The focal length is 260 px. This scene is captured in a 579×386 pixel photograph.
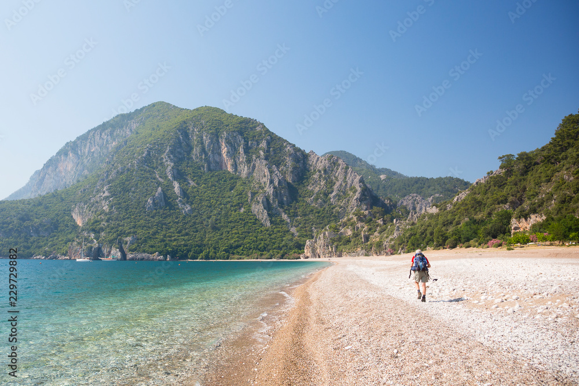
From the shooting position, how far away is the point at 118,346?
33.2 feet

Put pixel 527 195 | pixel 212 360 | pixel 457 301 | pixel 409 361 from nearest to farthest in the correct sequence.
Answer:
1. pixel 409 361
2. pixel 212 360
3. pixel 457 301
4. pixel 527 195

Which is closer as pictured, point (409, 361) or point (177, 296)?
point (409, 361)

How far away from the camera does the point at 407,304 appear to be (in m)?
11.3

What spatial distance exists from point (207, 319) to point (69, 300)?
15303mm

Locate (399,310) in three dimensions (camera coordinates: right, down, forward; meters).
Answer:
(4.33, 4.61, 10.30)

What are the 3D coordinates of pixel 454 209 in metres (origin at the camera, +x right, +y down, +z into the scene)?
(41.15, 4.19, 65.62)

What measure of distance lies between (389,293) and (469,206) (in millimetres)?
56556

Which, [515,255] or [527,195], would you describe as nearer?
[515,255]

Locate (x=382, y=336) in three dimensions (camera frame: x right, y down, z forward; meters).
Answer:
(2.72, 4.20, 7.68)

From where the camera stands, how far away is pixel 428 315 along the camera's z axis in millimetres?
9211

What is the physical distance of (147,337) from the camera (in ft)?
36.6

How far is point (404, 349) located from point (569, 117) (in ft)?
211

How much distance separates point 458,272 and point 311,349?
1294 centimetres

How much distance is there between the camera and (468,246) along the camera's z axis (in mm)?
42938

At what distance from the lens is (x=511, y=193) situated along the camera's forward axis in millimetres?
48344

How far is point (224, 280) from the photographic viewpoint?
1378 inches

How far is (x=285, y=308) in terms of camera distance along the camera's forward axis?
16188mm

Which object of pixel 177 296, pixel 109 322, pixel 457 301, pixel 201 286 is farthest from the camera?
pixel 201 286

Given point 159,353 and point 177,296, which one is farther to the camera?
point 177,296

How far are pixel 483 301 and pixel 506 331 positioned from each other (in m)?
3.40

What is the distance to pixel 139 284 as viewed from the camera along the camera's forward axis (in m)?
32.9

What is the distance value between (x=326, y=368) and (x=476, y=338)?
384 centimetres
